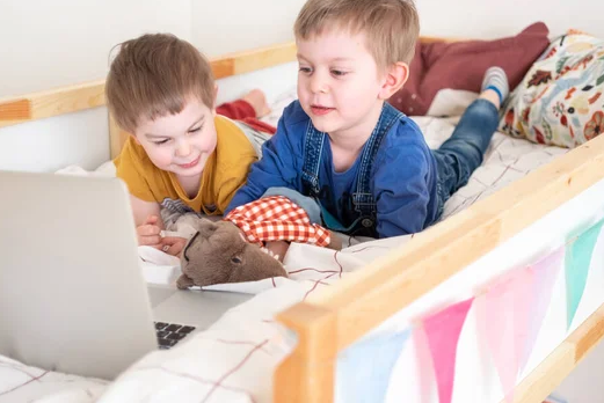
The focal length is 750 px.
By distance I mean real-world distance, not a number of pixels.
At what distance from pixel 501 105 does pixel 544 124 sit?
21 centimetres

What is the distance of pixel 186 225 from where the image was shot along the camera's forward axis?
129 cm

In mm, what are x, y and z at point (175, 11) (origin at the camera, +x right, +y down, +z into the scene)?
(-436, -658, 2572)

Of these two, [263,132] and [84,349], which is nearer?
[84,349]

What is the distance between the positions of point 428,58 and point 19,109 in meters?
1.14

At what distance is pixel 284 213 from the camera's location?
111 cm

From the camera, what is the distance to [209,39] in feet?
8.63

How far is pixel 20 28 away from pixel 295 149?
3.31ft

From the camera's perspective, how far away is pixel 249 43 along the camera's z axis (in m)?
2.54

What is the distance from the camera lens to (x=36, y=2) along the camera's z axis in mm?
1966

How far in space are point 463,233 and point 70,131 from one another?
109cm

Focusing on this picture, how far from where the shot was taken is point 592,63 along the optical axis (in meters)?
1.72

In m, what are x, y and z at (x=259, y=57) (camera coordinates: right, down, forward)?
(-0.11, -0.39, 2.00)

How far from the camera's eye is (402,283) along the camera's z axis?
598mm

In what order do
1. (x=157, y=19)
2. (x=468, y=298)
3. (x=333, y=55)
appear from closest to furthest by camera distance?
(x=468, y=298), (x=333, y=55), (x=157, y=19)

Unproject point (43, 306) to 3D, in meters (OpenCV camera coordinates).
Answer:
(-0.24, 0.10, 0.70)

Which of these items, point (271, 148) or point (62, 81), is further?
point (62, 81)

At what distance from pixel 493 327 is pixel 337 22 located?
22.8 inches

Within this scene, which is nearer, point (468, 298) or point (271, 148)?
point (468, 298)

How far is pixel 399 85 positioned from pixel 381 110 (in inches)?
2.1

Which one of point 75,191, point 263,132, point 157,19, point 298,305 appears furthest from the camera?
point 157,19

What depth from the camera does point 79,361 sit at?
2.37ft

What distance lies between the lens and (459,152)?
1.58 metres
